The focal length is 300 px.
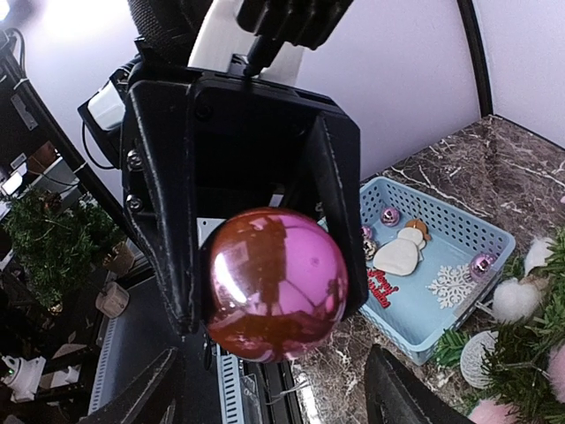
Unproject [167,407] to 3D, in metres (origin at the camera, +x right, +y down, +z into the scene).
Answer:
(-0.033, 0.060, 0.076)

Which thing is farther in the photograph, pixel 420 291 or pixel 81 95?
pixel 81 95

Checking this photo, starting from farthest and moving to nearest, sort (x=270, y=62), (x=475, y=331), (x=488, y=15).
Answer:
1. (x=488, y=15)
2. (x=475, y=331)
3. (x=270, y=62)

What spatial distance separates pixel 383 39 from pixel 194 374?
2.603ft

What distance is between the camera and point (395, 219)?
52.6cm

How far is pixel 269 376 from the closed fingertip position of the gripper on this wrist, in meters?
0.390

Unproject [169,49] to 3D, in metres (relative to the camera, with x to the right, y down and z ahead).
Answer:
(-0.064, -0.099, 0.158)

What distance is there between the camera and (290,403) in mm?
377

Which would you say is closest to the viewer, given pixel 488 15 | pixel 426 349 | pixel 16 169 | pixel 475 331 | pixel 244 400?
pixel 426 349

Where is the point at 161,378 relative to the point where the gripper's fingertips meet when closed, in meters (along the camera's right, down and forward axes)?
(-0.032, -0.005, -0.021)

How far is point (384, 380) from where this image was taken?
76 mm

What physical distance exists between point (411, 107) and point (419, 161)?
0.142m

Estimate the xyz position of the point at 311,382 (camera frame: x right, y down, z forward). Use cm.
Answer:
(5.4, 24.6, 39.1)

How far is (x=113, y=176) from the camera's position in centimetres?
64.2

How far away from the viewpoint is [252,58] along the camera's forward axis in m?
0.111

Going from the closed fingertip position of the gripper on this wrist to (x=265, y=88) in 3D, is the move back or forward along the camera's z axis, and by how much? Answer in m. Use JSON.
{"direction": "forward", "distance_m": 0.025}

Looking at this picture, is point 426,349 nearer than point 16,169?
Yes

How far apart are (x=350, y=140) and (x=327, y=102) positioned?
3.3cm

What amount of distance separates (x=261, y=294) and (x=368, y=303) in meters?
0.422

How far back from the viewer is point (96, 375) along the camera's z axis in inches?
22.57

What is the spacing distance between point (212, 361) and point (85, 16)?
728 mm

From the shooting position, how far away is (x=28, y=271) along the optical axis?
530 millimetres

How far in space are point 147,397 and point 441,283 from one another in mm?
453

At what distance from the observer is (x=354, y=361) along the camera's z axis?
0.387 m

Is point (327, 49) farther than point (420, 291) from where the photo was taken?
Yes

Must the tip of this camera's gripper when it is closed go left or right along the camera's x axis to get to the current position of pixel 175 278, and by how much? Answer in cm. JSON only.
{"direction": "left", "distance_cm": 2.5}

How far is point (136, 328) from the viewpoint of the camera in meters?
0.655
